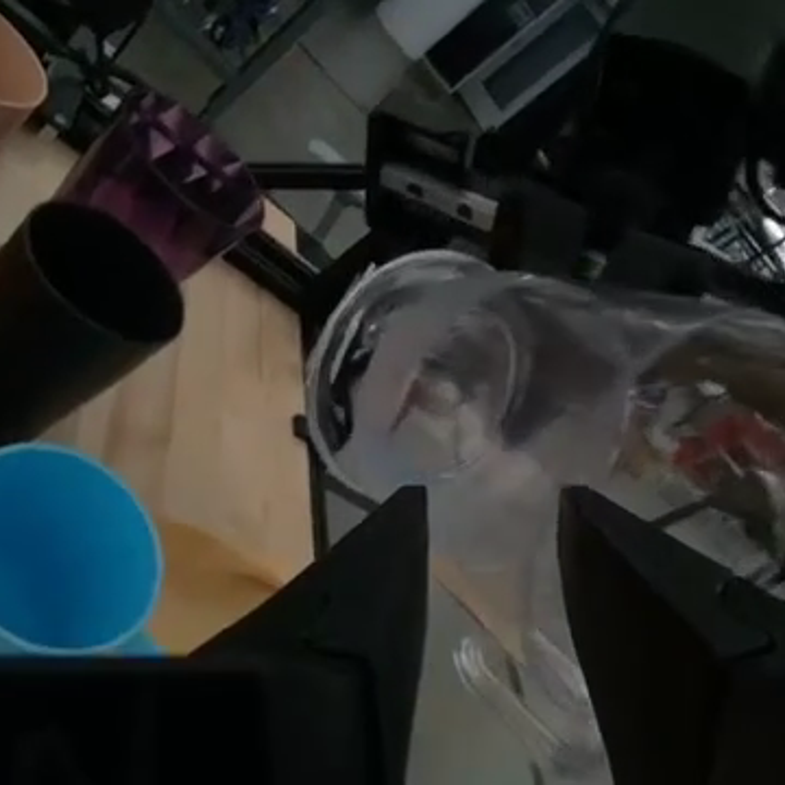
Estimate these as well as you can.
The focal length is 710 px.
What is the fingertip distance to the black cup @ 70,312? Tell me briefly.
It measures 23.4 centimeters.
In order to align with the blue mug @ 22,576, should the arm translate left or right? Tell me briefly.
Left.
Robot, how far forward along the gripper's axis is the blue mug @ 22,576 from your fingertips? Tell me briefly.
16.8 centimeters forward.
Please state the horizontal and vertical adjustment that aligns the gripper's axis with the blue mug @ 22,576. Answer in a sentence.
It's 19.4 centimeters left and 12.5 centimeters down in the gripper's frame.
